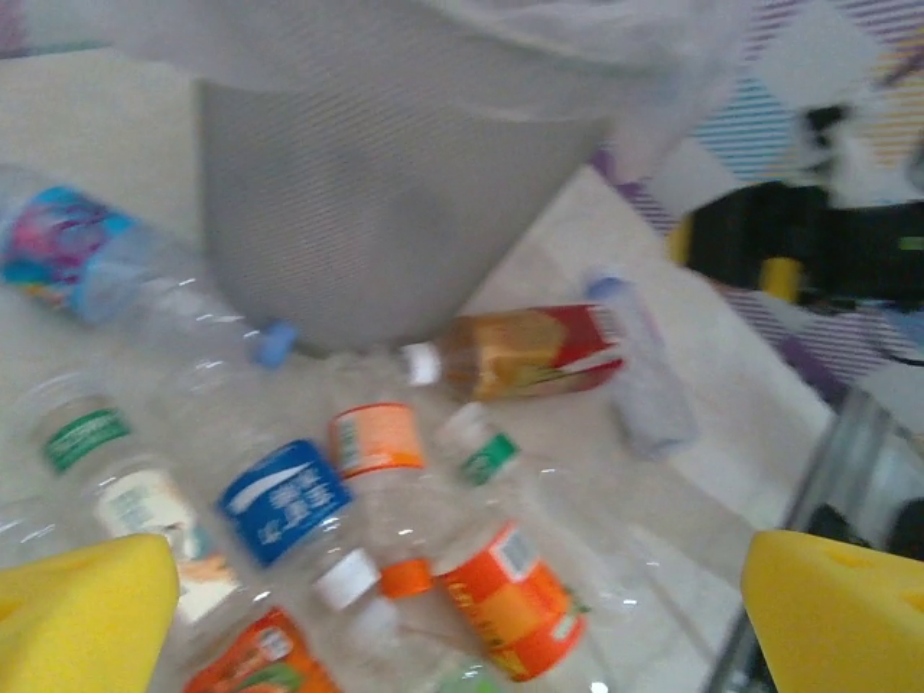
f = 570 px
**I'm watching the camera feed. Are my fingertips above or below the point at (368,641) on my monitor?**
above

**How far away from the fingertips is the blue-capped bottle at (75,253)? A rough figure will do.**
32 cm

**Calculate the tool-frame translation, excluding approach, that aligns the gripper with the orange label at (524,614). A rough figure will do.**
4 cm to the right, then 20 cm down

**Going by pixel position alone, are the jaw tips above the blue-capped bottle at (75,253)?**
no

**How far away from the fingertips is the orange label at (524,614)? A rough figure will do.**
26 cm

